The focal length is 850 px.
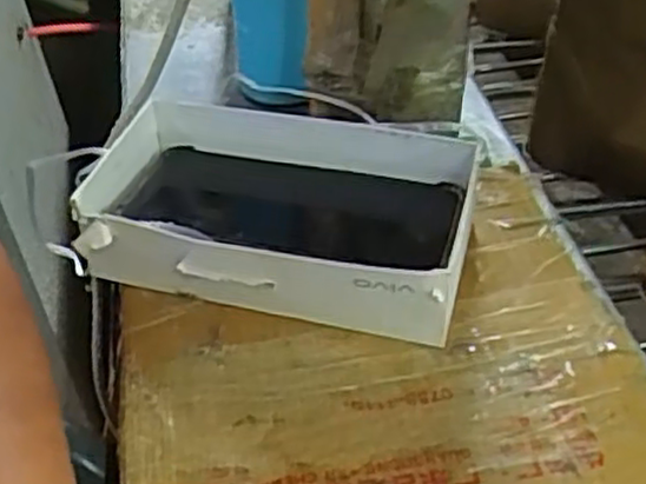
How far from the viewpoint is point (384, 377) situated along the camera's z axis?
387 millimetres

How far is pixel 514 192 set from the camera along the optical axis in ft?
1.569

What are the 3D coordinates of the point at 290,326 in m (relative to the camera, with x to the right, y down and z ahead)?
(-0.016, 0.041, 0.412)

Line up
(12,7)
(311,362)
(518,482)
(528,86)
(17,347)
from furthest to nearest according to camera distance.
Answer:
(12,7)
(528,86)
(311,362)
(518,482)
(17,347)

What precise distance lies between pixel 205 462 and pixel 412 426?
0.089 metres

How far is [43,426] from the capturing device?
0.296m

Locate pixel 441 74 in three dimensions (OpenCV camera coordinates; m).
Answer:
(0.063, -0.089, 0.452)

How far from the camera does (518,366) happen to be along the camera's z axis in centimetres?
39.2

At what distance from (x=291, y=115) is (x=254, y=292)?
0.108m

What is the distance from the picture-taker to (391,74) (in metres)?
0.443

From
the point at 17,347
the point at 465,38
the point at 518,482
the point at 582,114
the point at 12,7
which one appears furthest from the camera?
the point at 12,7

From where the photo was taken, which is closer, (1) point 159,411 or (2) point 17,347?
(2) point 17,347

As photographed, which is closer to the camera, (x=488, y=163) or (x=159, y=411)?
(x=159, y=411)

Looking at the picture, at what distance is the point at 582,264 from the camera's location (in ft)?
1.440

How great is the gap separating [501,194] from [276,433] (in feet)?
0.648

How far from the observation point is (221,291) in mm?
409

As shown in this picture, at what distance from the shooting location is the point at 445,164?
444 millimetres

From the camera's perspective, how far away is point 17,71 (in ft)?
3.112

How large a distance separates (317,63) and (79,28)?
65.6 cm

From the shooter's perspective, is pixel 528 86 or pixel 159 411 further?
pixel 528 86

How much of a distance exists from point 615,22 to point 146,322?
0.985 feet

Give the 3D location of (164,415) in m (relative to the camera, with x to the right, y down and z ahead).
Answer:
(-0.069, 0.076, 0.372)

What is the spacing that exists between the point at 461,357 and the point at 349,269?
0.227 feet
